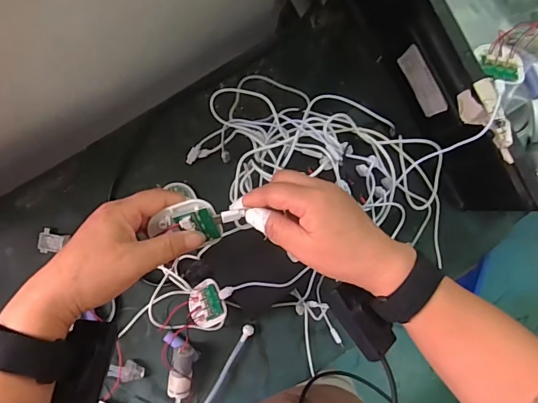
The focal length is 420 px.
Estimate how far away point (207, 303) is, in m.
0.471
